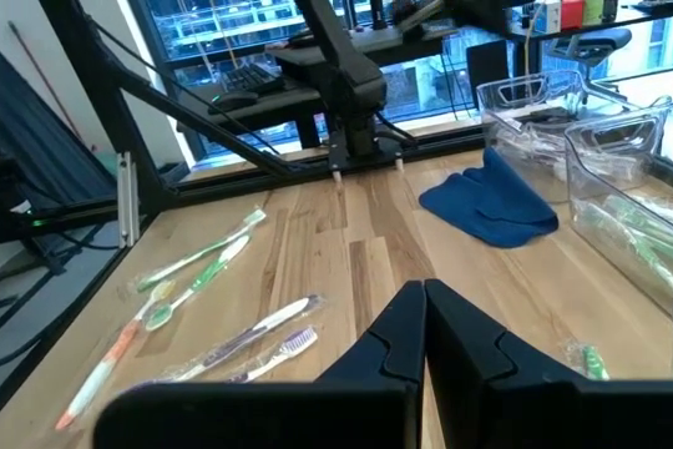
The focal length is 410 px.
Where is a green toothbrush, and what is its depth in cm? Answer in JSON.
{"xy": [160, 317], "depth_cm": 41.7}
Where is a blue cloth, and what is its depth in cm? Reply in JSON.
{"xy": [484, 200], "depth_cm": 53.3}
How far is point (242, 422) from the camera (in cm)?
3.5
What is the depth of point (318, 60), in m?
1.014
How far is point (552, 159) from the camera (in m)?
0.567
